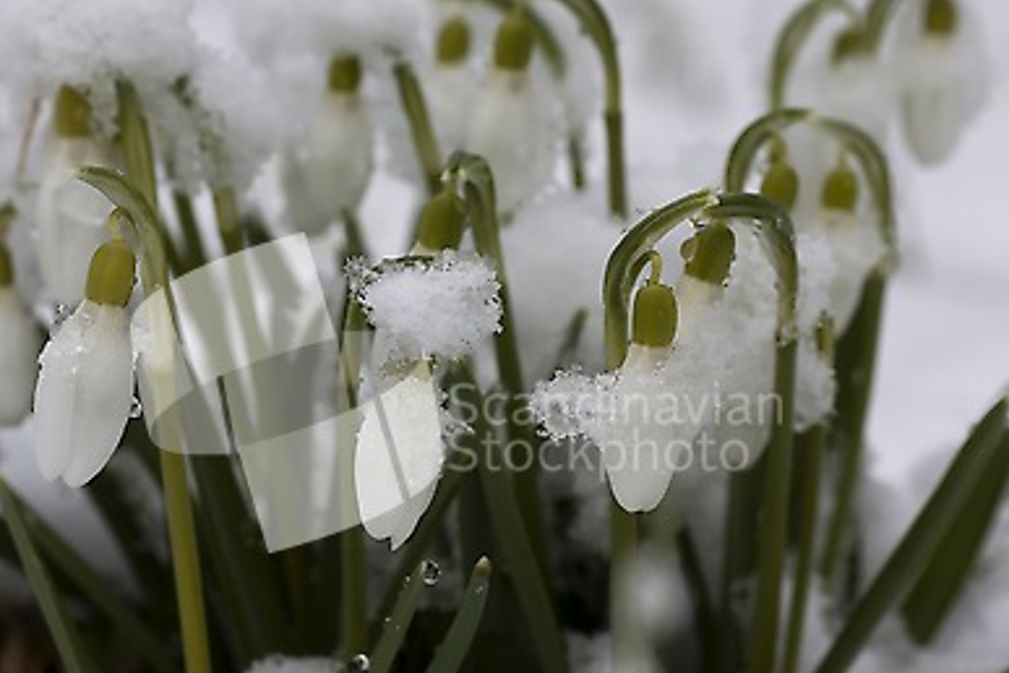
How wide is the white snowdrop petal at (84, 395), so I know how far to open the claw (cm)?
1.0 cm.
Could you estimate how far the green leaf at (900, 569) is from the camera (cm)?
30.7 cm.
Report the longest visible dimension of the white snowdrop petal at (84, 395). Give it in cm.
1.9 cm.
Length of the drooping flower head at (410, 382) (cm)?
3.8 cm.
